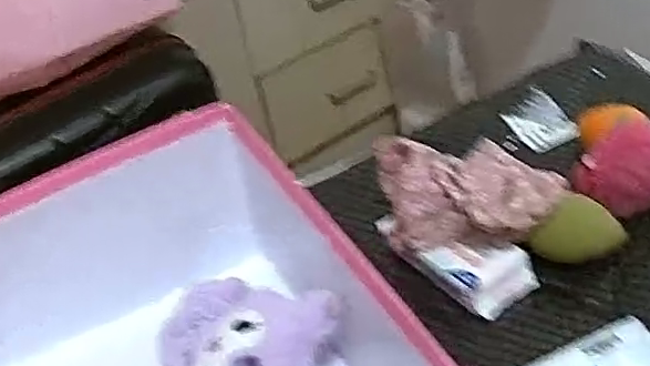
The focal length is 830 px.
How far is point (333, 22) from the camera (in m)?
1.36
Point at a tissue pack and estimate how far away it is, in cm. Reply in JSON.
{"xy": [483, 277], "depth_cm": 44.9}
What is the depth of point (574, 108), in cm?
58.1
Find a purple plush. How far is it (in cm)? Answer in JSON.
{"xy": [245, 349], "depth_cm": 38.4}
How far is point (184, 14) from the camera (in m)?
1.17
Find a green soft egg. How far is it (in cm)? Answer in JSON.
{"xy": [577, 227], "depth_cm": 45.8}
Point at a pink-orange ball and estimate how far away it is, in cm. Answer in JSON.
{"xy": [627, 150], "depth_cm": 47.2}
